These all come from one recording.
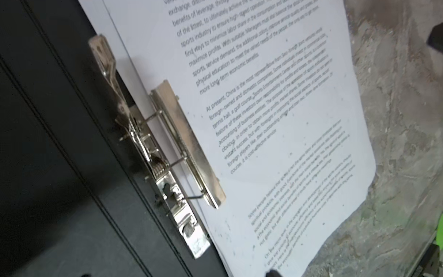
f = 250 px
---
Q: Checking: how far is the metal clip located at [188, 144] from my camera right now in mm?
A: about 136 mm
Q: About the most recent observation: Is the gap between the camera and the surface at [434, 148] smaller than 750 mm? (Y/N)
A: Y
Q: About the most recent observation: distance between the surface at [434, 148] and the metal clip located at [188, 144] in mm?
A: about 516 mm
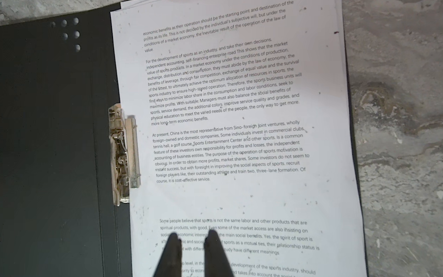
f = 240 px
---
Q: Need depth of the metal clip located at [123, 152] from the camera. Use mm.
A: about 244 mm
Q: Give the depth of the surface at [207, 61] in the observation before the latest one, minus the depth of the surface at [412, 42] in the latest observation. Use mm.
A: -54 mm
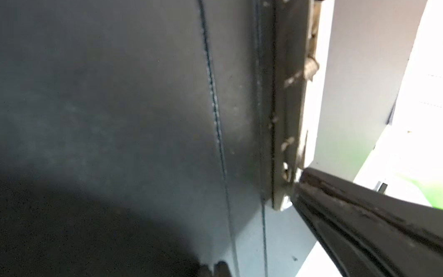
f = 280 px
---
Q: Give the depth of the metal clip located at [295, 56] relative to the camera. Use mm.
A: about 79 mm
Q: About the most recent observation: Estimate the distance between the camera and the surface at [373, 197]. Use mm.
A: about 101 mm
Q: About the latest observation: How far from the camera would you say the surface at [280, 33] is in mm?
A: about 77 mm
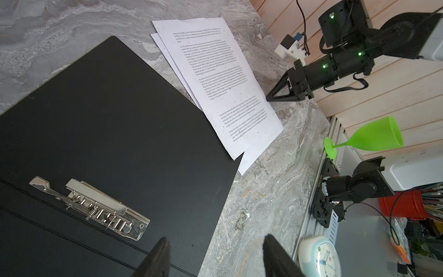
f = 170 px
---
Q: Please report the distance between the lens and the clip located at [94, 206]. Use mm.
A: about 203 mm
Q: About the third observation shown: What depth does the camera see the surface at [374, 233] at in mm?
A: about 95 mm
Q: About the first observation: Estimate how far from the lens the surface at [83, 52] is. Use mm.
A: about 105 mm
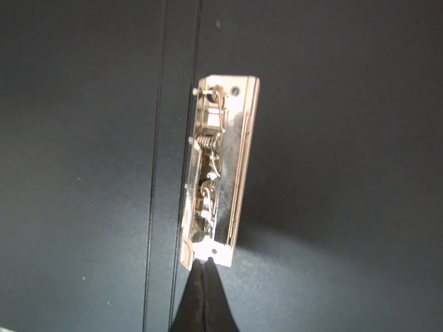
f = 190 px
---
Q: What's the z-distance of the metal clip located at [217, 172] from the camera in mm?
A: about 104 mm
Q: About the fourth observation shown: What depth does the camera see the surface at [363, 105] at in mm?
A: about 626 mm
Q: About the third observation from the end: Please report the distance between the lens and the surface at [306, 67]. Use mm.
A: about 81 mm
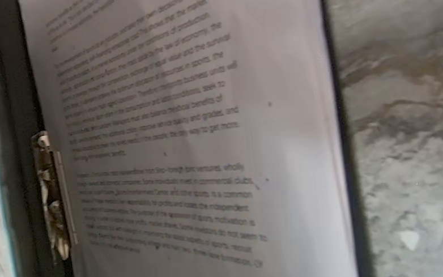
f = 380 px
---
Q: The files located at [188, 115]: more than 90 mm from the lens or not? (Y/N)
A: Y
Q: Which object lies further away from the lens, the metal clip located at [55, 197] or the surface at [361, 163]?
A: the metal clip located at [55, 197]
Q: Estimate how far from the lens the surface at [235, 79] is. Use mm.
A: about 161 mm
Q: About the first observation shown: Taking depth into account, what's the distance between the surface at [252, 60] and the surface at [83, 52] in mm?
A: about 112 mm
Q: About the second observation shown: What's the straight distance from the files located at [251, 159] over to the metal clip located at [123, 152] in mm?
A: about 132 mm
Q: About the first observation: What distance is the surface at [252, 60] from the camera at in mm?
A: about 178 mm
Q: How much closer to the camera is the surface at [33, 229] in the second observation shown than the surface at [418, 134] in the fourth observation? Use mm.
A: 324 mm
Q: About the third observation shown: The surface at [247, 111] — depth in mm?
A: about 83 mm
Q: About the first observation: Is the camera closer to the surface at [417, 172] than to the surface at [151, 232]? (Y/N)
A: N
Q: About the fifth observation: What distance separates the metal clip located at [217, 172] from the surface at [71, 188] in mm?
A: about 108 mm
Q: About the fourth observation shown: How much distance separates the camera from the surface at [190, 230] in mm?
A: about 261 mm
